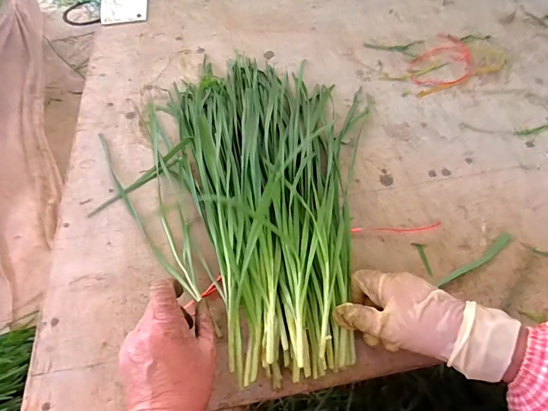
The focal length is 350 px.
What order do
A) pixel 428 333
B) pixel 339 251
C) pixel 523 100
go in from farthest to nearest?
pixel 523 100
pixel 339 251
pixel 428 333

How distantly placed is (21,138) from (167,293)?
1.017 metres

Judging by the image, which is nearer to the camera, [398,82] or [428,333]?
[428,333]

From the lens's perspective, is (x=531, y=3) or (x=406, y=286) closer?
(x=406, y=286)

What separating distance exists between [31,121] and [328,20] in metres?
0.928

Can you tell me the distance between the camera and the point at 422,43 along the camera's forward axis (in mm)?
612

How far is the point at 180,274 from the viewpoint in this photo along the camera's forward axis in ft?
1.289

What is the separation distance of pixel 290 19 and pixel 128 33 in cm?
30.6

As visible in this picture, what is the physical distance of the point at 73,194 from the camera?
457mm

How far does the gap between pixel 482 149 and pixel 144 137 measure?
477 millimetres

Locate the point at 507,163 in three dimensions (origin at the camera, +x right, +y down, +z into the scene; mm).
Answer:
(311, -55, 456)

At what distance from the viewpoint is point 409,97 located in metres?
0.545

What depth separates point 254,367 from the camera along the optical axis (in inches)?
12.27

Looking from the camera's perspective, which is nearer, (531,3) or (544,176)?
(544,176)

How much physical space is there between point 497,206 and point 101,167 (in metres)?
0.518

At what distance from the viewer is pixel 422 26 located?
643mm

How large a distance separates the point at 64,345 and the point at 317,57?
548 mm

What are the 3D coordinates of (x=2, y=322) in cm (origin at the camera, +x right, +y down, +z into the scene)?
(-58.3, 25.1, 75.7)

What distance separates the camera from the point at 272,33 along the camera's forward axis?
0.648 meters

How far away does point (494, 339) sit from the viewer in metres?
0.252

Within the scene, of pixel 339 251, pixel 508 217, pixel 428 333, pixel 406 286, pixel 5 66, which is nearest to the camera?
pixel 428 333

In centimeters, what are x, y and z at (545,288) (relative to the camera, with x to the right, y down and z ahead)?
(29.3, 9.0, 37.0)

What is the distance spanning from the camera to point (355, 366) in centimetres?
33.6
